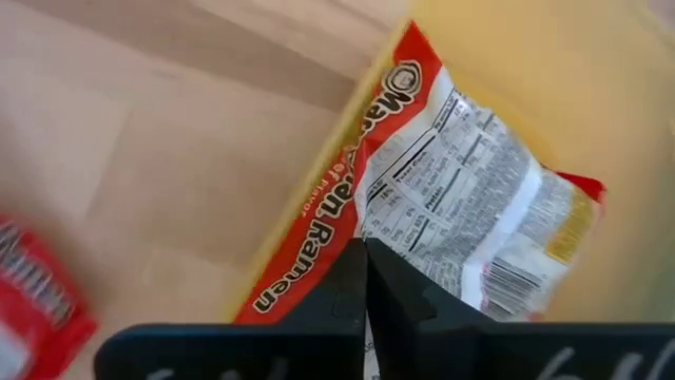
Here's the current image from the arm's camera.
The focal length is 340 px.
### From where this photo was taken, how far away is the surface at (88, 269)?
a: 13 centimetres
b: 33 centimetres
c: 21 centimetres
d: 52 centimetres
a

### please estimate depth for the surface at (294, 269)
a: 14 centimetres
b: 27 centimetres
a

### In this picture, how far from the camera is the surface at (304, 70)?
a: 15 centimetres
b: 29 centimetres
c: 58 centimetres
a

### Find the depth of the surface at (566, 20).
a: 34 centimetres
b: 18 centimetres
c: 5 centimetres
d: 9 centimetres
b

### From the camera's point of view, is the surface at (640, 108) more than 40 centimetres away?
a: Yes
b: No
b

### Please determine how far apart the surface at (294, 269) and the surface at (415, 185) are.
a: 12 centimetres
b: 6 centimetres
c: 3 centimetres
b

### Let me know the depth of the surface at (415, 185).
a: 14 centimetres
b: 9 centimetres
a

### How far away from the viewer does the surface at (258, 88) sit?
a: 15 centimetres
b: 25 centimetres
a

